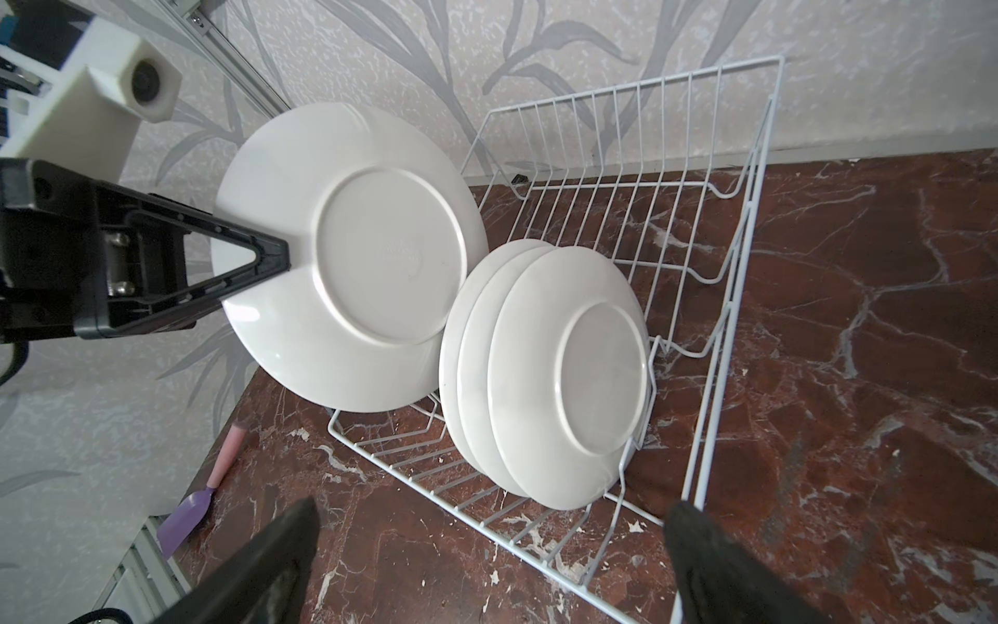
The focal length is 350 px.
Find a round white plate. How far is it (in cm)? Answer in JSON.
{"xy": [338, 178], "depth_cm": 21.2}
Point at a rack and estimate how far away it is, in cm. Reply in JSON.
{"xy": [611, 150], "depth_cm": 51.4}
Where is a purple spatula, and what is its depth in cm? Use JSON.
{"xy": [174, 529], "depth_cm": 55.6}
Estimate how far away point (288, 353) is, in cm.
20.4
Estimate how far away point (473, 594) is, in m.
0.342
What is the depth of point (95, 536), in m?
0.583
